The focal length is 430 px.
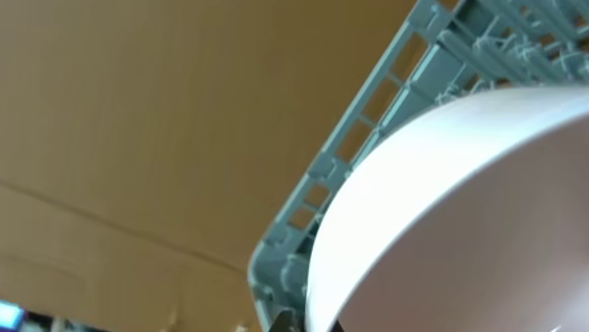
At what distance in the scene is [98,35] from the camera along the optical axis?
46.9 centimetres

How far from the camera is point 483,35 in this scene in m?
0.421

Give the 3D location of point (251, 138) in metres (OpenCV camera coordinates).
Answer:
(-0.054, -0.034, 0.555)

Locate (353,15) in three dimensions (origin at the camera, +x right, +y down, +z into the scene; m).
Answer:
(0.071, -0.181, 0.522)

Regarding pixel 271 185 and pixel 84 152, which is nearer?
pixel 84 152

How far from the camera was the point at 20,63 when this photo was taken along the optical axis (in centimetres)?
45.6

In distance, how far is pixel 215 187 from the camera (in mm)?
563

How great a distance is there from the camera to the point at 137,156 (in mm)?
521

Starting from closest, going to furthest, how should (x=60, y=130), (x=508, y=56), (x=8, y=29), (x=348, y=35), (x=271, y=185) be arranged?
(x=508, y=56), (x=8, y=29), (x=60, y=130), (x=348, y=35), (x=271, y=185)

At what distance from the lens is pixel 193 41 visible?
1.631 feet

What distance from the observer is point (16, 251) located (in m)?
0.513

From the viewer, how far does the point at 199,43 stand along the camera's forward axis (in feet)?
1.636

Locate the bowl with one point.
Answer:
(545, 247)

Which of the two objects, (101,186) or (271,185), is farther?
(271,185)

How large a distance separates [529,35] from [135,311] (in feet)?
1.861

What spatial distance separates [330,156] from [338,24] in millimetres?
172

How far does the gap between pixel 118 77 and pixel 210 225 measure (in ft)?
0.704

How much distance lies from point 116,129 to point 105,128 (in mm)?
11
